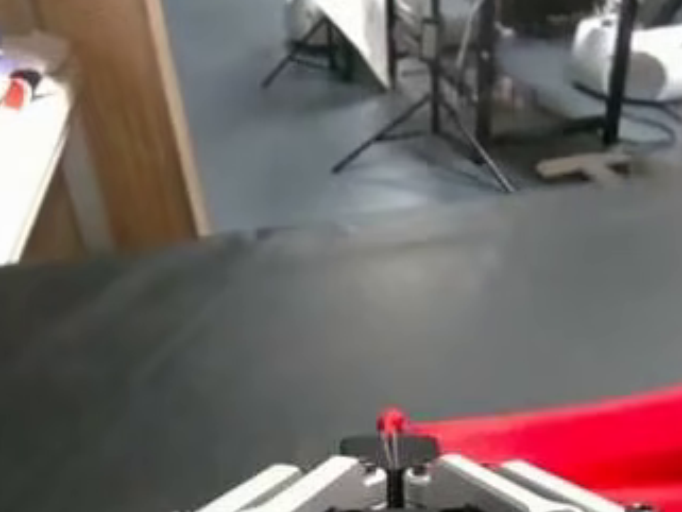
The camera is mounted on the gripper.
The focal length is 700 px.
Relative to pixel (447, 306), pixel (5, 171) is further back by 24.3 cm.
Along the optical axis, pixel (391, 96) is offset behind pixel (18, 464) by 267.2 cm.
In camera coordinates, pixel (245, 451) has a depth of 34.3 cm.
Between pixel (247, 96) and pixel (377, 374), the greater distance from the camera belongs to pixel (247, 96).
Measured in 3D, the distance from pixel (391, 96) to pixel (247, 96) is 65.0 cm.
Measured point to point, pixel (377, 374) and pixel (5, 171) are 47.1 cm apart.
